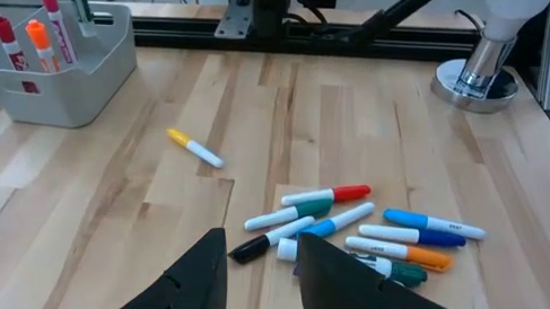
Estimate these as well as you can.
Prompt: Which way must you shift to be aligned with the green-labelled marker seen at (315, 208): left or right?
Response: right

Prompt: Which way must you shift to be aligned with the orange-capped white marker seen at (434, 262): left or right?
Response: right

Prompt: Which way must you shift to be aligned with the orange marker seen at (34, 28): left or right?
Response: left

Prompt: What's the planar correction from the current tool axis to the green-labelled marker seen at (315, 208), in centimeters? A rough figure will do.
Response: 7 cm right / 9 cm down

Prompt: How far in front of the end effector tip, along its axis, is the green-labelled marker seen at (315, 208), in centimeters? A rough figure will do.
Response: about 22 cm

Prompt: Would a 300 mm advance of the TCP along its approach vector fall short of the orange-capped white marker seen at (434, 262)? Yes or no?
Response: no

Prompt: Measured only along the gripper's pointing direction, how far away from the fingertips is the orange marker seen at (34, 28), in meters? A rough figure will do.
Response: about 0.33 m

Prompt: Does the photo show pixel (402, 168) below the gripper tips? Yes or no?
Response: no

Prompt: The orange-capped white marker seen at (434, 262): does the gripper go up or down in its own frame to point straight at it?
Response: down

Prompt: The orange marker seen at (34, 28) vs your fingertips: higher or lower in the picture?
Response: higher

